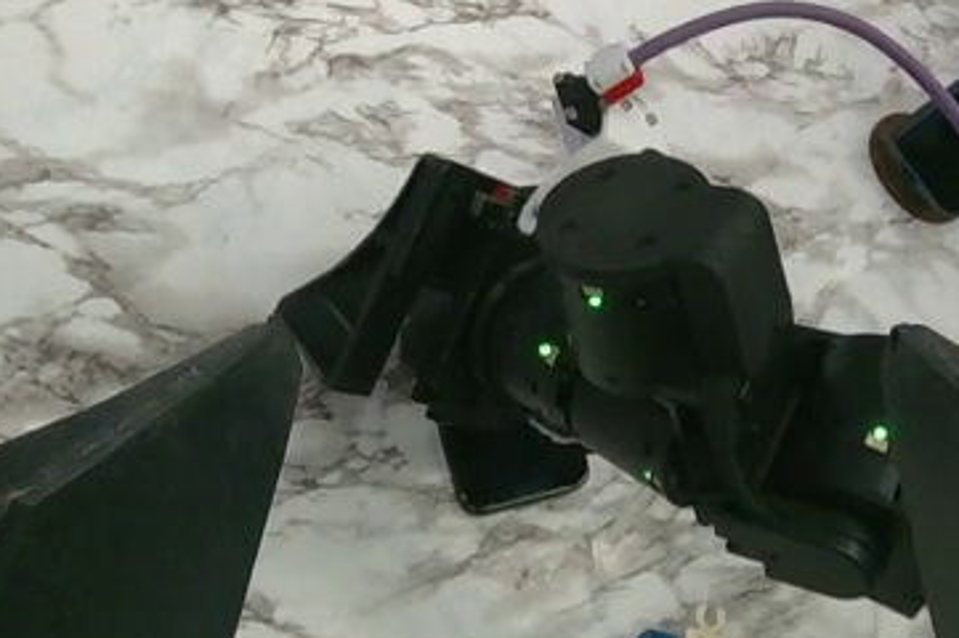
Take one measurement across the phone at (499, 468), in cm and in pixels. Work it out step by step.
Physical size ≈ 7.1 cm
Opposite edges: (451, 470), (586, 466)
Size in the image = √((586 - 451)² + (470 - 466)²) = 135 px
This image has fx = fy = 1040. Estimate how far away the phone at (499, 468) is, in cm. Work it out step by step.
Depth = focal length · physical size / size in the image = 1040 · 7.1 / 135 = 54.7 cm
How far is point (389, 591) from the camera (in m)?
0.470
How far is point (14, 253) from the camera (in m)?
0.460
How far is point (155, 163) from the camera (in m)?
0.511
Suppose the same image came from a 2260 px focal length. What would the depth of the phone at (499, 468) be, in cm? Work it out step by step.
Depth = focal length · physical size / size in the image = 2260 · 7.1 / 135 = 118.9 cm
